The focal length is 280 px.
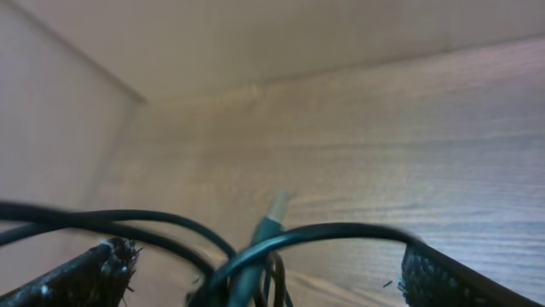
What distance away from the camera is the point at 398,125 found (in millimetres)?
426

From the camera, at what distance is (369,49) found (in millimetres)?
479

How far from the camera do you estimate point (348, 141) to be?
0.458 meters

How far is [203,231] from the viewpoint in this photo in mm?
527

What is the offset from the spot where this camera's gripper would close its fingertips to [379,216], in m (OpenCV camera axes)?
(0.151, 0.053, 0.287)

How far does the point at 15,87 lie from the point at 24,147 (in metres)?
0.148

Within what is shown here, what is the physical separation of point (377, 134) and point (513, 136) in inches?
6.50

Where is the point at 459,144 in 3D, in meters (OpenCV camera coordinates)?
(0.255, -0.010, 0.370)

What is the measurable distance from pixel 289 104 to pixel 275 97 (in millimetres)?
46

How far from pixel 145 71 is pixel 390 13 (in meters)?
0.609

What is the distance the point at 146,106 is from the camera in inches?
35.15

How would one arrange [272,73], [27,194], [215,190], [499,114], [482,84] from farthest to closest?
[27,194], [272,73], [215,190], [482,84], [499,114]

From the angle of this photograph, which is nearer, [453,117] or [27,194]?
[453,117]

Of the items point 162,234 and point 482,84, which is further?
point 162,234

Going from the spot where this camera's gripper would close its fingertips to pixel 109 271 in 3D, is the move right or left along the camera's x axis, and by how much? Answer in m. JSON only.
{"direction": "left", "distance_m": 0.047}

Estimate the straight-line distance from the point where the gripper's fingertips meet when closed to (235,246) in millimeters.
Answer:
409

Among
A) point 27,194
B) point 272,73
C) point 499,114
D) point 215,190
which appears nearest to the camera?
point 499,114

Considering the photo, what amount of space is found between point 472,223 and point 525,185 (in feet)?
0.238

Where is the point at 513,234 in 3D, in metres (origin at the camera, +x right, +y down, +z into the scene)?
(0.268, 0.091, 0.300)

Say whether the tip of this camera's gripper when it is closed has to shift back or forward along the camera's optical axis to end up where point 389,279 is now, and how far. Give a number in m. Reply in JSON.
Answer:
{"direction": "forward", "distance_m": 0.246}

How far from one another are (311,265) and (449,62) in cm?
37.9

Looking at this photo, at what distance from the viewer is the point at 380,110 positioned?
455 mm

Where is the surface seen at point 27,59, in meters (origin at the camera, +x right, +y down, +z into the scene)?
(-0.604, -0.232, 0.682)

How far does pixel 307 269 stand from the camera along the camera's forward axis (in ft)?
1.304

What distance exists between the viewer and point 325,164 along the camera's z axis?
46.1 centimetres

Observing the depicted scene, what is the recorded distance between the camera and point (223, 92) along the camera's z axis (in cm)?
70.8
